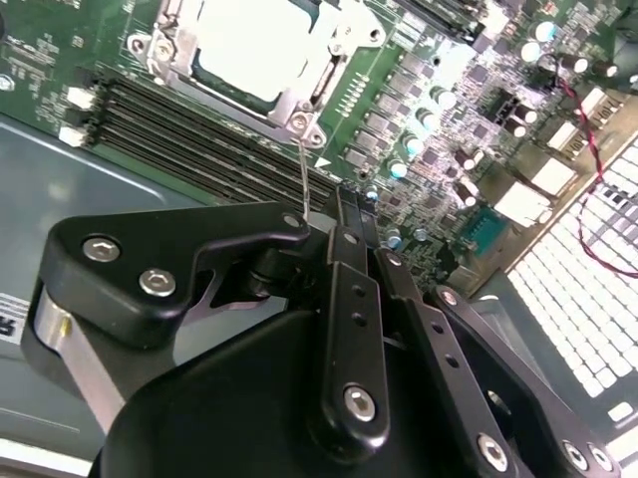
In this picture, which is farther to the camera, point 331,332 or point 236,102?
point 236,102

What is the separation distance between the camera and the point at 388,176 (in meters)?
0.217

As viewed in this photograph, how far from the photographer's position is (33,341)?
0.078 metres

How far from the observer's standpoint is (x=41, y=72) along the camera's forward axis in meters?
0.187

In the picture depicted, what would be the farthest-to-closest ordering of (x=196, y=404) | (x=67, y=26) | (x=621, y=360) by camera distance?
(x=67, y=26), (x=621, y=360), (x=196, y=404)

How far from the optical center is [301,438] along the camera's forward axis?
0.199 ft

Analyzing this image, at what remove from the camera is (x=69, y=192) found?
0.652ft

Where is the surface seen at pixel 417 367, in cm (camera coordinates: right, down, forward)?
(2.1, 2.8, 8.3)

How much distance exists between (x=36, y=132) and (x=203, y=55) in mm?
99

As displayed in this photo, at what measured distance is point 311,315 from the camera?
0.088 m

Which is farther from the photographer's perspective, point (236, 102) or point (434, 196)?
point (434, 196)

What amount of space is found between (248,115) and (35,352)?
0.146 metres

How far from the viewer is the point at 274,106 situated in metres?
0.191

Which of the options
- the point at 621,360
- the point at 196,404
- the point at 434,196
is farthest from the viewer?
the point at 434,196

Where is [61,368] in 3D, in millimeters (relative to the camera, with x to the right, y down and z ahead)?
(-51, 26, 77)

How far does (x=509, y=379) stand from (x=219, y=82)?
0.169 meters

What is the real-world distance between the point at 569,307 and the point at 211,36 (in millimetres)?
193

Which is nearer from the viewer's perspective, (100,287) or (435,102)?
(100,287)

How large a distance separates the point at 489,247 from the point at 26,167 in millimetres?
248

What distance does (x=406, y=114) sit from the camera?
0.649 ft

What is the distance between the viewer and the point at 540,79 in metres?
0.184

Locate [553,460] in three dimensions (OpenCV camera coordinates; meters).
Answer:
(0.045, 0.043, 0.074)

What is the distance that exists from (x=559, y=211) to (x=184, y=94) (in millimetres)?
190
